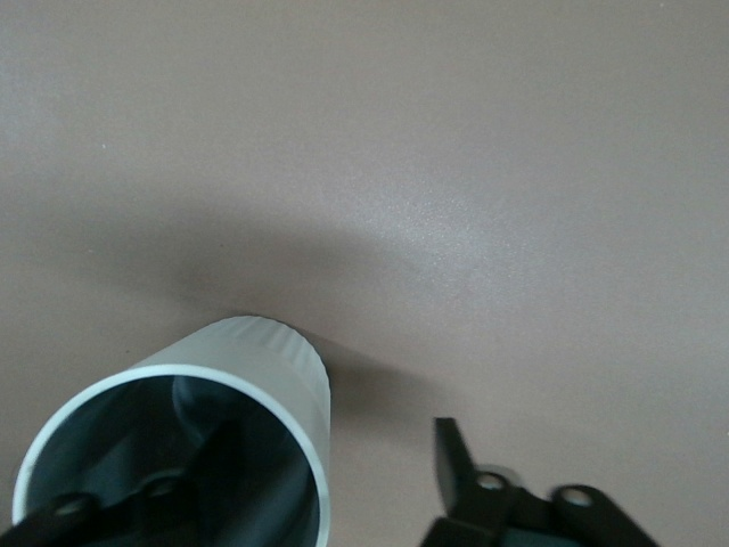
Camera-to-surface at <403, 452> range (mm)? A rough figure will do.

201 mm

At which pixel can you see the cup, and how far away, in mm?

<246, 376>, 122 mm

